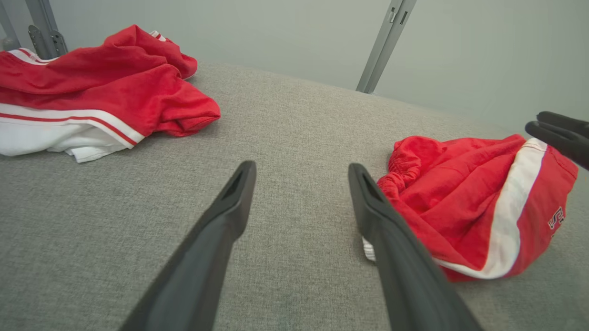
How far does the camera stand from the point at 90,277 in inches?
5.66

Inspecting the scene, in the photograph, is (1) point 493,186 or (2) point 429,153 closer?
(1) point 493,186

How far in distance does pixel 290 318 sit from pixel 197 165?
0.148m

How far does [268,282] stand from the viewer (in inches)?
6.51

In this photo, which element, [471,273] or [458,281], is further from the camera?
[458,281]

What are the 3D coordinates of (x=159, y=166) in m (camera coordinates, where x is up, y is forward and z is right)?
(-0.001, 0.207, -0.121)

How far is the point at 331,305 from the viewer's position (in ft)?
0.543

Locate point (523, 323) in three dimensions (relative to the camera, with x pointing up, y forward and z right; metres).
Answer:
(-0.134, 0.184, 0.193)

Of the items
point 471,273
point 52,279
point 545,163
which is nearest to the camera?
point 52,279

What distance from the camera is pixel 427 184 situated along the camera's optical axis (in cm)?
20.8

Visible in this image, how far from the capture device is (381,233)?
0.237 feet

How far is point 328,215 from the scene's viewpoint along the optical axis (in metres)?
0.209

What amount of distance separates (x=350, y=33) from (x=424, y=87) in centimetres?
32.3

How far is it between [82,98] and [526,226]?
421 millimetres

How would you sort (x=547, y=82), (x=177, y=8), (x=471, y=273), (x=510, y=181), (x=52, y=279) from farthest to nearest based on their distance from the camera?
(x=547, y=82), (x=177, y=8), (x=510, y=181), (x=471, y=273), (x=52, y=279)

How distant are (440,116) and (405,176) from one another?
0.973ft

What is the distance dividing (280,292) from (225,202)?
0.374 feet

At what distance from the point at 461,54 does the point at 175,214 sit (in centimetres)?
87.9

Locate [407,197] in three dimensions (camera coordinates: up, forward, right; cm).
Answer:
(-2.7, 19.7, 9.6)

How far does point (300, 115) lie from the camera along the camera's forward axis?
0.313 meters

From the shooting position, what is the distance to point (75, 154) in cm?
18.8

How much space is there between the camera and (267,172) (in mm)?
228

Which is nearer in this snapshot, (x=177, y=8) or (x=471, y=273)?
(x=471, y=273)
